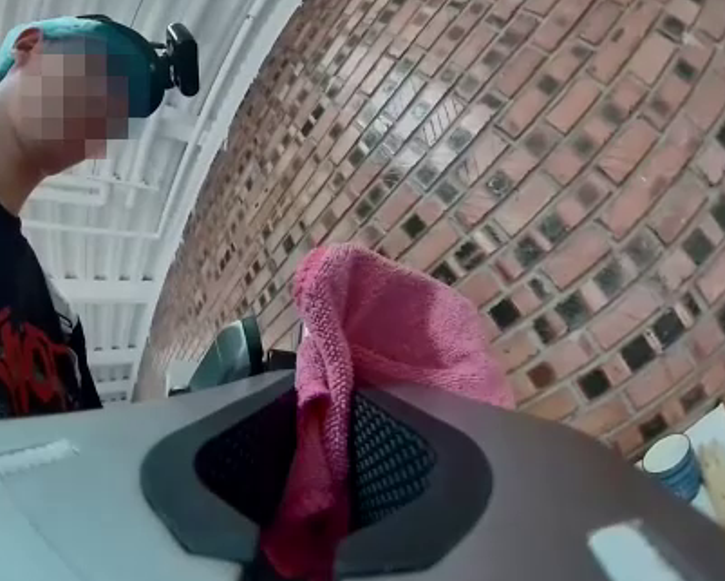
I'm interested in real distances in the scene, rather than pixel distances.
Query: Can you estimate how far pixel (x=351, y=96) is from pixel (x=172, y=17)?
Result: 112.3 cm
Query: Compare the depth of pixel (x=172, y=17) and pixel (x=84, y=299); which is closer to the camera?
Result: pixel (x=172, y=17)
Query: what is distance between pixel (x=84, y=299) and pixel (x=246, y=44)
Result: 260.8 cm
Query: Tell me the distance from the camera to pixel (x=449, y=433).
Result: 7.4 cm
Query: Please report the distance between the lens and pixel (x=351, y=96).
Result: 64.1 cm
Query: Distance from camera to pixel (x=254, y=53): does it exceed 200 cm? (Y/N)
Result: N
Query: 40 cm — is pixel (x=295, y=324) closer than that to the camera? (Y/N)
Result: N
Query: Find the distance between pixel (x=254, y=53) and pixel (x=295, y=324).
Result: 119.9 cm
